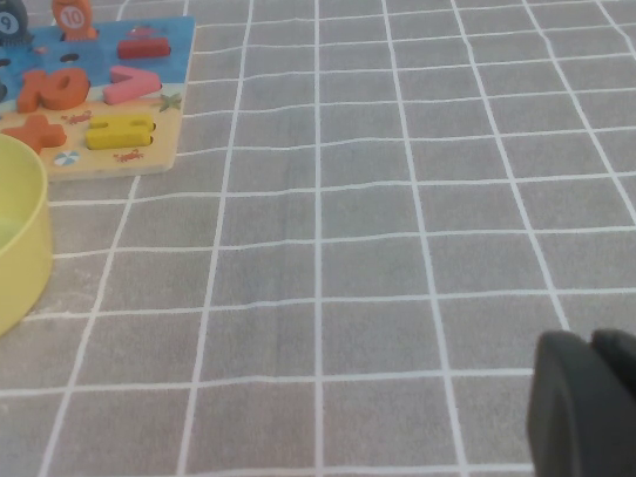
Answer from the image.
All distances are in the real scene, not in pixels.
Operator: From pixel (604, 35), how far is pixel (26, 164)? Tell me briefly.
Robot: It's about 352 mm.
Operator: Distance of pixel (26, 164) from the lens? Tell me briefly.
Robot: Close to 340 mm.
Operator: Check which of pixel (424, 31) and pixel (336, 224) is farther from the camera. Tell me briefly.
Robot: Pixel (424, 31) is further away.
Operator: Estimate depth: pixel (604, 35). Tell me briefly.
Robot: Approximately 455 mm.
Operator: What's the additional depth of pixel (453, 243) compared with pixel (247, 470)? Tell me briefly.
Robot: Estimated 78 mm.
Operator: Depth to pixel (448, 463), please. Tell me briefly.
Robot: Around 241 mm.
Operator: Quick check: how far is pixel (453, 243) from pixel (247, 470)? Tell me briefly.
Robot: Best guess: 140 mm.
